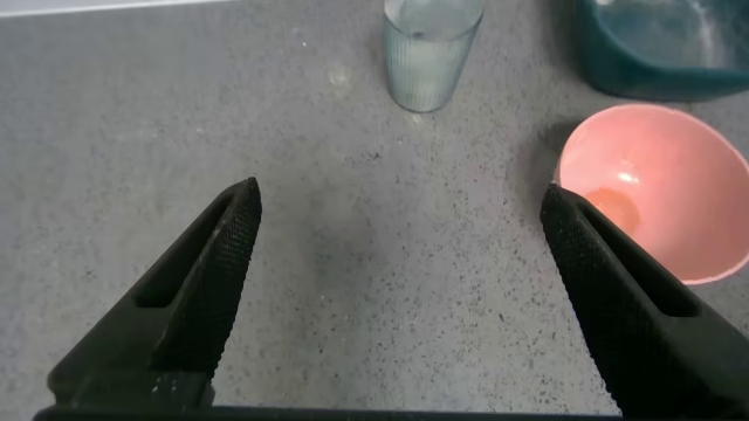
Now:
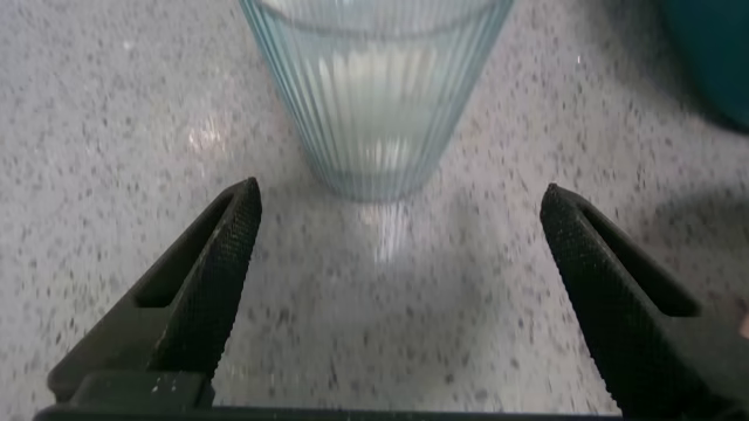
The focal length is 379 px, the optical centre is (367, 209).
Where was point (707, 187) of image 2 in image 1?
[578, 119]
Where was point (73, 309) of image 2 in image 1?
[282, 146]
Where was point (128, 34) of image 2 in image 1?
[294, 22]
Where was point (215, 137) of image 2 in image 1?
[342, 78]
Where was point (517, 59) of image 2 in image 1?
[498, 50]
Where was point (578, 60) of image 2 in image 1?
[531, 52]
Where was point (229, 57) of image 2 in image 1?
[348, 39]
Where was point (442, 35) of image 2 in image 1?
[449, 42]
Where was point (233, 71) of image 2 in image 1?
[350, 46]
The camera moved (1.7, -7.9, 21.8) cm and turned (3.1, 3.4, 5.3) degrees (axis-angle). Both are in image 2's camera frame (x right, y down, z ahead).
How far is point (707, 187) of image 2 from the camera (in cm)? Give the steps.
Same point in image 1: (578, 119)
Lens distortion: small
Corrected for the turn = (578, 119) rotated by (-3.1, -3.4, -5.3) degrees = (539, 125)
Shift in x = 539 − 707 = -168 px
Pixels from centre = 539 − 367 = 172 px
Depth = (focal length × move right − pixels from centre × move ahead) / shift = (379 × 1.7 − 172 × 21.8) / (-168) = (644.3 − 3749.6) / (-168) = -3105.3 / (-168) = 18.5 cm
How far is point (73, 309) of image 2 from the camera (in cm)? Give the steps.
Same point in image 1: (282, 146)
Lens distortion: small
Corrected for the turn = (282, 146) rotated by (-3.1, -3.4, -5.3) degrees = (254, 175)
Shift in x = 254 − 73 = 181 px
Pixels from centre = 254 − 367 = -113 px
Depth = (focal length × move right − pixels from centre × move ahead) / shift = (379 × 1.7 − (-113) × 21.8) / 181 = (644.3 − (-2463.4)) / 181 = 3107.7 / 181 = 17.2 cm
